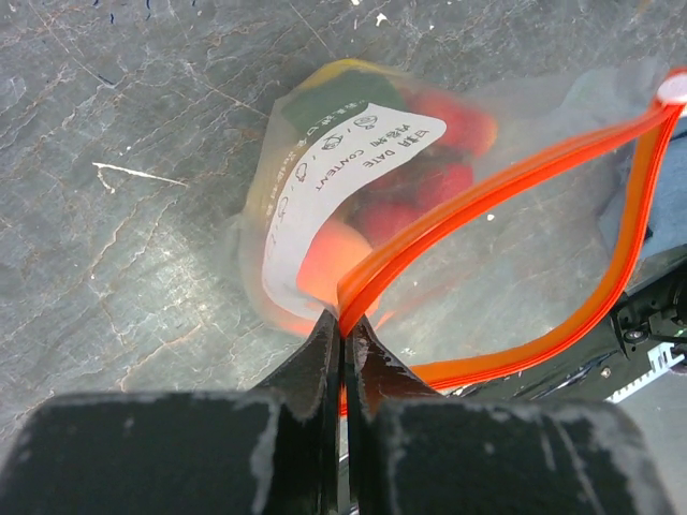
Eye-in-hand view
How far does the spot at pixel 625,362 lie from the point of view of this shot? 18.8 in
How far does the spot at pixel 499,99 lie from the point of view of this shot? 15.2 in
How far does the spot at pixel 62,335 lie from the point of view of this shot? 12.8 in
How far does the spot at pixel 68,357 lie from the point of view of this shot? 12.9 in
